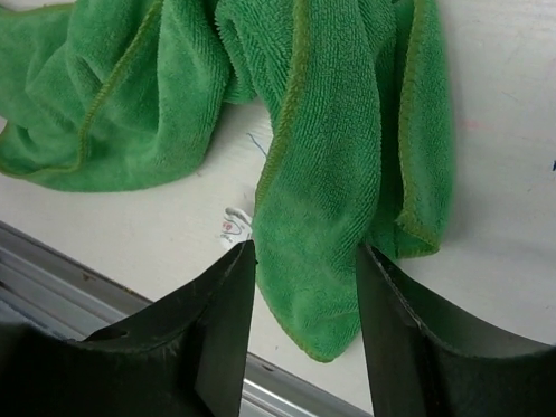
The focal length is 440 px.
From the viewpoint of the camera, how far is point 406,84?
0.16 metres

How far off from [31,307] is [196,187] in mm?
264

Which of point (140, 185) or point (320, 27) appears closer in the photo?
point (320, 27)

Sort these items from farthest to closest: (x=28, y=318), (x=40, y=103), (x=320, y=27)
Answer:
(x=28, y=318) → (x=40, y=103) → (x=320, y=27)

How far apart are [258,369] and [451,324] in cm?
23.0

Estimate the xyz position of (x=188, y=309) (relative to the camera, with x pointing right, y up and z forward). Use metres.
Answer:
(-0.018, -0.020, 0.090)

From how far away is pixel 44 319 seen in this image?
0.42 m

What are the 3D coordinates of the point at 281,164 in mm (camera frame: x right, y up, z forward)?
(1, 16, 159)

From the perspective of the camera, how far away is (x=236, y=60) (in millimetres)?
171

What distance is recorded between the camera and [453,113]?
0.576 feet

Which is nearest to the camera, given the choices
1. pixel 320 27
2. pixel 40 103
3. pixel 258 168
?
pixel 320 27

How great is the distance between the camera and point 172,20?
16.7cm

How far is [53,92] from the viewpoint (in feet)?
0.83

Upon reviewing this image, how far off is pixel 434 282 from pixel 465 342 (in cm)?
14.5

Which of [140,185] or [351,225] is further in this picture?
[140,185]

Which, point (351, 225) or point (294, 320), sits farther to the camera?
point (294, 320)

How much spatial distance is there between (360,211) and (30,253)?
13.41 inches

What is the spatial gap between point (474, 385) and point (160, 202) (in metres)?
0.26

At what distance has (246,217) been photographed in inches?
9.51

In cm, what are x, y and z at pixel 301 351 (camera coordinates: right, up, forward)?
(1.4, -8.5, 26.2)

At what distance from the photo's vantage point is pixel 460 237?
7.47 inches

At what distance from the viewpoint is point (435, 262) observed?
200mm

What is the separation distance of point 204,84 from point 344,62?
6.7cm
